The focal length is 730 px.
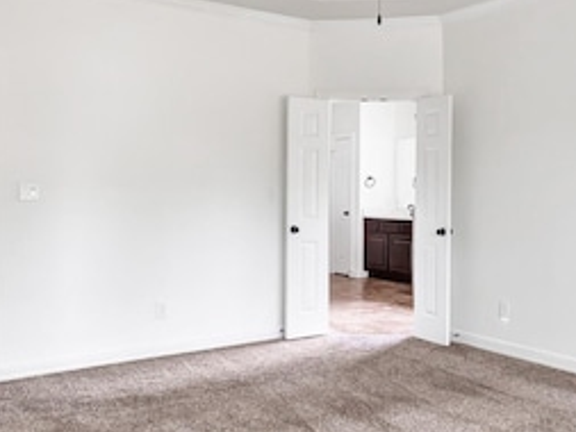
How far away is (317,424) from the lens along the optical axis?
3.97 meters

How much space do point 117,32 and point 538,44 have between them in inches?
119

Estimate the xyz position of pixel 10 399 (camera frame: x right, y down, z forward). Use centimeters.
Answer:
(-159, 107, 462)

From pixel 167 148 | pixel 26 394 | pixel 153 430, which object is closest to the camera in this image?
pixel 153 430

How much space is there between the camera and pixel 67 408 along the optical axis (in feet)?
14.5

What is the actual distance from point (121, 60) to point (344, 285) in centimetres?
462

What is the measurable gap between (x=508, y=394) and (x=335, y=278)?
17.6ft

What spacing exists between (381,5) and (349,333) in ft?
9.01

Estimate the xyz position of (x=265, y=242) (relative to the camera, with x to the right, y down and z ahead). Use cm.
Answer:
(-16, 21, 608)

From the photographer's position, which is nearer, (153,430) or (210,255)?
(153,430)

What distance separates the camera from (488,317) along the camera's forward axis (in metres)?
5.57

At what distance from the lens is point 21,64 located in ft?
16.5

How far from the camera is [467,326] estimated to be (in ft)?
18.9

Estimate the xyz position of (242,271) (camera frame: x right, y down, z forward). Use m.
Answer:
(-0.33, 0.44, 6.00)

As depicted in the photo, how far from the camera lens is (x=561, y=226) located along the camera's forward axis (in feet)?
16.0

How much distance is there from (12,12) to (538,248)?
3903 mm

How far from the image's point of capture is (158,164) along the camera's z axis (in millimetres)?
5560

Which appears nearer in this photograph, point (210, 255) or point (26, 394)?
point (26, 394)

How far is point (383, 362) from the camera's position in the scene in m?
5.26

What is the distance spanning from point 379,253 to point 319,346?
12.8 ft

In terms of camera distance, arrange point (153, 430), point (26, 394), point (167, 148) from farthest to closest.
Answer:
1. point (167, 148)
2. point (26, 394)
3. point (153, 430)

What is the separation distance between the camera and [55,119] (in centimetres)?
515

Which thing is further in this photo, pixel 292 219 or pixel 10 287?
pixel 292 219
